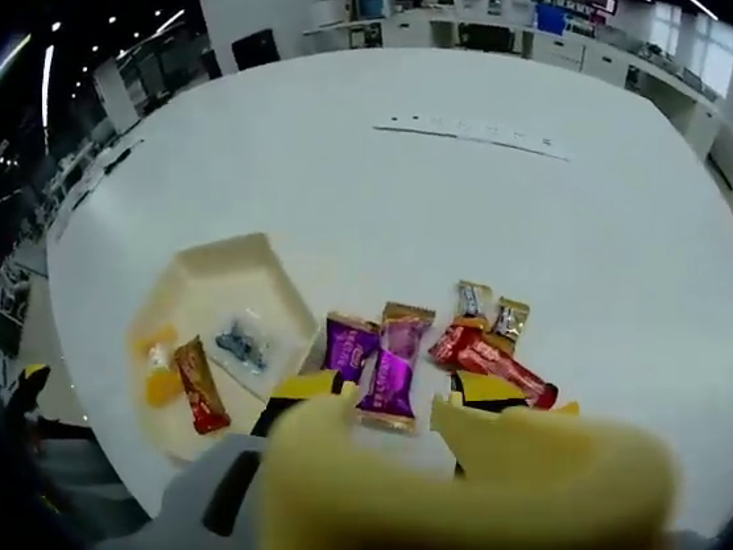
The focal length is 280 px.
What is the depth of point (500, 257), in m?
0.231
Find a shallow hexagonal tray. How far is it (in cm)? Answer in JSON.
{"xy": [220, 278], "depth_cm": 23.2}
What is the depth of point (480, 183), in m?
0.292
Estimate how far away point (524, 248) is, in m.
0.235
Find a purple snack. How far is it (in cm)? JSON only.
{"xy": [352, 338], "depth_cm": 18.0}
